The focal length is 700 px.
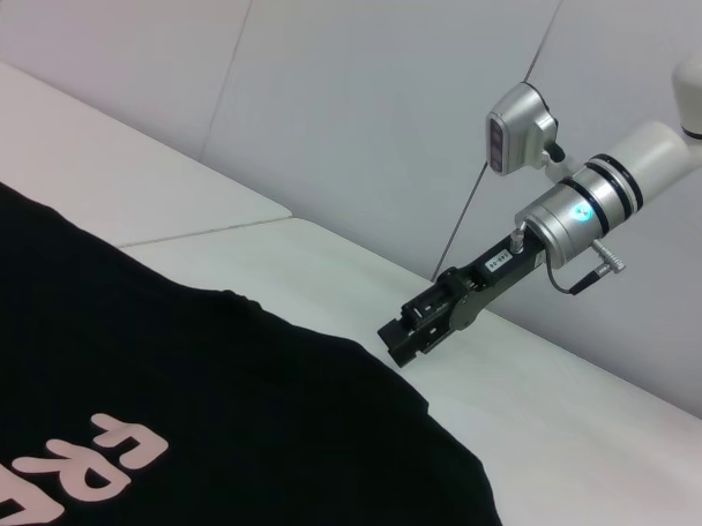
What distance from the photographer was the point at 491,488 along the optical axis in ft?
1.503

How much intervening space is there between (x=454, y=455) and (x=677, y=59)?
0.523 m

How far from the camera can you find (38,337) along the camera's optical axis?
0.427m

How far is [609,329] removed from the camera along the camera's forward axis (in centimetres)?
82.7

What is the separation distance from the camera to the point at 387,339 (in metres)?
0.571

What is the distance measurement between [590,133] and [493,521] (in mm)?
511

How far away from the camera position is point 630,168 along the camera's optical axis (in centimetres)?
54.4

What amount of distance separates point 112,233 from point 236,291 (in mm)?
121

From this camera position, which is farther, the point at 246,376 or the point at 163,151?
the point at 163,151

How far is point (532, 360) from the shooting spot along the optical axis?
75.1 cm

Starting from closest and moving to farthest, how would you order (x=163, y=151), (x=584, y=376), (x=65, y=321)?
(x=65, y=321) → (x=584, y=376) → (x=163, y=151)

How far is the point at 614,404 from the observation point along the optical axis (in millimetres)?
723

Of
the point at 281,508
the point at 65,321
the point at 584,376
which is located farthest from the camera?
the point at 584,376

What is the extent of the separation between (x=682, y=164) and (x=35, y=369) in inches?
18.74

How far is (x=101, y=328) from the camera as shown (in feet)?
1.523

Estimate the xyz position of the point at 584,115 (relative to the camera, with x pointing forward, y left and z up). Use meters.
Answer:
(0.793, -0.261, 0.164)

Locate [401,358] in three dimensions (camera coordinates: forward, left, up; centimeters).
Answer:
(57.5, -4.1, -7.8)

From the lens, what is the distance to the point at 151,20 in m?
0.953

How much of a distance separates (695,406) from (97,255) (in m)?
0.666

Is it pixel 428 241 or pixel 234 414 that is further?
pixel 428 241

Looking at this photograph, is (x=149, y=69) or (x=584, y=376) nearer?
(x=584, y=376)

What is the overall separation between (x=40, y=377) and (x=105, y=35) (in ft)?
2.361

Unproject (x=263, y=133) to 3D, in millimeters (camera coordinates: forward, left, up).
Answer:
(933, 115, 172)
